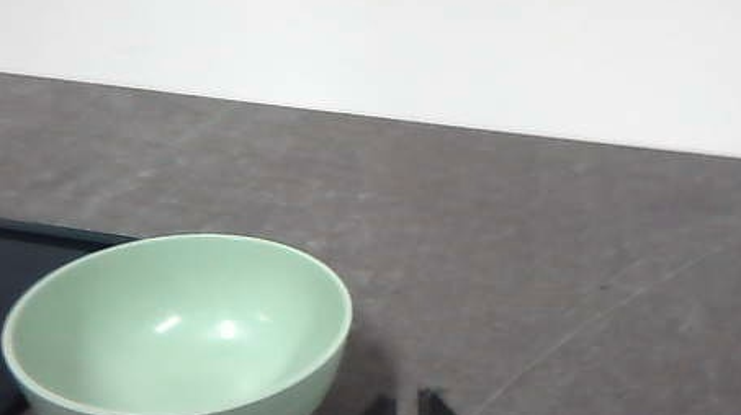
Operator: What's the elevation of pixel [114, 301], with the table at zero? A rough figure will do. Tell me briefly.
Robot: Its height is 0.03 meters.
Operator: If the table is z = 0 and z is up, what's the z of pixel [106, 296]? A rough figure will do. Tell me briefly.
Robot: It's 0.04 meters up.
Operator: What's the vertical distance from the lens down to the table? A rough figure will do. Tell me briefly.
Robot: It's 0.23 meters up.
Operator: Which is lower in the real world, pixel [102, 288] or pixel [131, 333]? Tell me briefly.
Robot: It's pixel [131, 333].
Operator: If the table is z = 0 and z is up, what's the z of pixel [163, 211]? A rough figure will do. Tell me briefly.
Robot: Its height is 0.00 meters.
